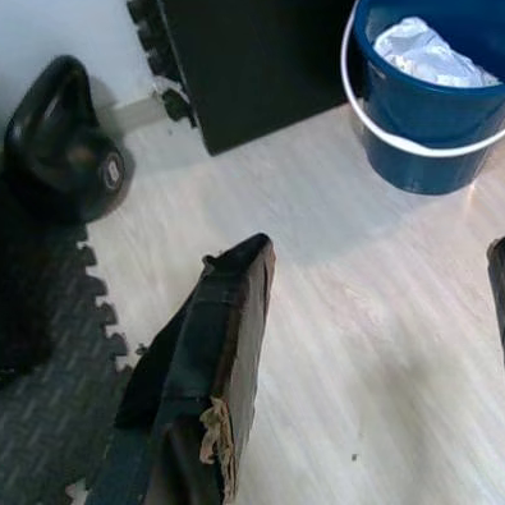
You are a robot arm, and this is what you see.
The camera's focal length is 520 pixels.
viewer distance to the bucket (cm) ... 86
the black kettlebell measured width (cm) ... 15
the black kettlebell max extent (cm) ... 22
